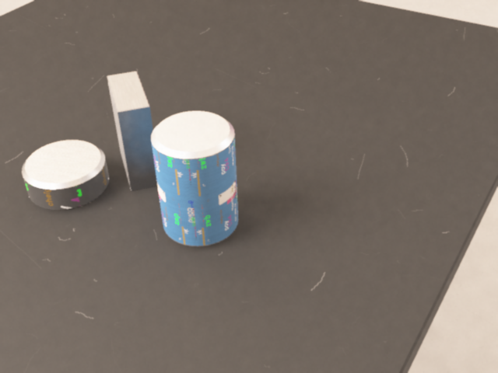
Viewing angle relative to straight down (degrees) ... 52 degrees
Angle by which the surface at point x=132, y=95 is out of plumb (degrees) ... 90 degrees
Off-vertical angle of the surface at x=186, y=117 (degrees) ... 90 degrees
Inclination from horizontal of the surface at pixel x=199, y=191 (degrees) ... 90 degrees
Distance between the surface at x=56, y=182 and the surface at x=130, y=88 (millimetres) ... 119 mm
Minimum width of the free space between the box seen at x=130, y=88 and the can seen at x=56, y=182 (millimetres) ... 19 mm
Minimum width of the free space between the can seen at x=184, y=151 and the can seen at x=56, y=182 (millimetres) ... 78 mm
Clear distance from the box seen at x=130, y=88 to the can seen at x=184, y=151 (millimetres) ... 41 mm
